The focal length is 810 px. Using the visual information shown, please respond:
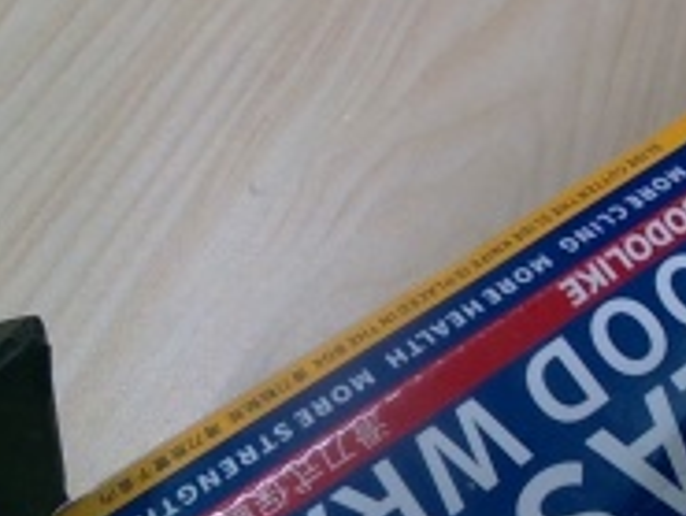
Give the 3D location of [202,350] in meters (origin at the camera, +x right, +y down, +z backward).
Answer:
(-0.027, 0.018, -0.154)

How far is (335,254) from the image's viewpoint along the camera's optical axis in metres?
0.164

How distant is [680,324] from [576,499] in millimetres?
31

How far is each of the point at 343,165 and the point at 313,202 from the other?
1.1cm

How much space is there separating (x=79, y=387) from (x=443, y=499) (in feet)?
0.289

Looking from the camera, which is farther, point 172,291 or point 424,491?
point 172,291

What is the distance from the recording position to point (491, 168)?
0.573ft

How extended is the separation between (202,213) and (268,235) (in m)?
0.015

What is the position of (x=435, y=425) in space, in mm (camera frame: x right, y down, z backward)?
(10, 18, -88)

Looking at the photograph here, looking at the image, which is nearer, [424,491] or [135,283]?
[424,491]

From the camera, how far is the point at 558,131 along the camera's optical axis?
18.0 cm

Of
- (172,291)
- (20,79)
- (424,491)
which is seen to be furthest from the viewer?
(20,79)

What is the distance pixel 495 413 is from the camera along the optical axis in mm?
88

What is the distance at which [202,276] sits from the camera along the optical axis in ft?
0.528

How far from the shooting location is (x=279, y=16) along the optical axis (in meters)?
0.192

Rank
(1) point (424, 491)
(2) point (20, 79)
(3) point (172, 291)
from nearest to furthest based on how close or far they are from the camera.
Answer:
(1) point (424, 491), (3) point (172, 291), (2) point (20, 79)

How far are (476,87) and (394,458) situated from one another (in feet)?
0.389

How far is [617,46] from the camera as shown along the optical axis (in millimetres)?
192

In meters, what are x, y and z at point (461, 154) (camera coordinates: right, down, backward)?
(0.026, -0.022, -0.176)

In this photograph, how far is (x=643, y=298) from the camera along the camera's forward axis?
3.73 inches

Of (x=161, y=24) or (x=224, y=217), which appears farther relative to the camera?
(x=161, y=24)

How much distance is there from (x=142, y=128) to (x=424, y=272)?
0.225 feet

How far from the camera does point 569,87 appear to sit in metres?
0.186
